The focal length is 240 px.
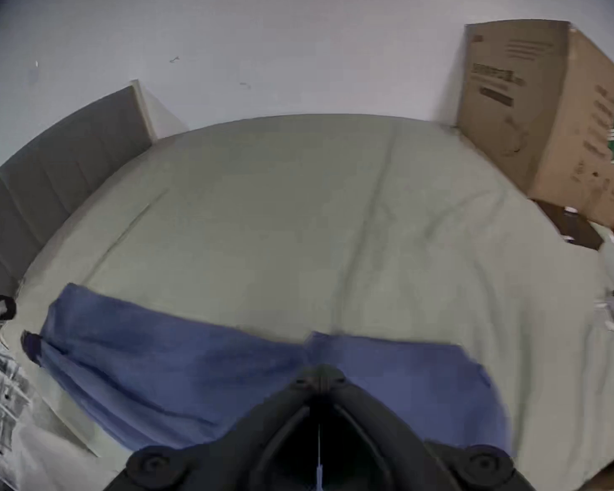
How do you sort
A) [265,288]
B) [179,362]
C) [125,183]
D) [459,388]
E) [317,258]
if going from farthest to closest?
[125,183]
[317,258]
[265,288]
[179,362]
[459,388]

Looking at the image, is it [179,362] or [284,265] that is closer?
[179,362]

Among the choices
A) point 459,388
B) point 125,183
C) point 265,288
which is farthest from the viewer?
point 125,183

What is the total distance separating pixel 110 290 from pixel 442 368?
48.7 cm

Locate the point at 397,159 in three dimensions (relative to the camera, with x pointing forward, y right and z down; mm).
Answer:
(535, 217, -215)

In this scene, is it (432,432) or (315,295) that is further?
(315,295)

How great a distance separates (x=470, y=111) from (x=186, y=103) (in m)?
1.26

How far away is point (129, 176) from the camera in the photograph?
0.70 metres

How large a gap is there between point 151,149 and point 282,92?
25.72 inches

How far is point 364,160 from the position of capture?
21.00 inches

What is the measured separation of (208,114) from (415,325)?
1.22 metres

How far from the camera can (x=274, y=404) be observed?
0.07 metres

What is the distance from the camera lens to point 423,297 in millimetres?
254

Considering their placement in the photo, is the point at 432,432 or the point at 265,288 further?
the point at 265,288

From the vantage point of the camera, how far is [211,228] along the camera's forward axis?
0.39 meters

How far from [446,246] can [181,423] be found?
0.40 meters

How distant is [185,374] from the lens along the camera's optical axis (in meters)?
0.20

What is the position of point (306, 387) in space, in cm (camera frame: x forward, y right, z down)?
(7.9, -0.1, 5.3)

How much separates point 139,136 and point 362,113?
1.08 m

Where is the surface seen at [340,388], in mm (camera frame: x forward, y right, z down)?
(76, 12, 52)

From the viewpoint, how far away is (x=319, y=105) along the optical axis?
3.047 feet

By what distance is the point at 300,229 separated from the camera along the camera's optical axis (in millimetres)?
361

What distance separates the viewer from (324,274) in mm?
294
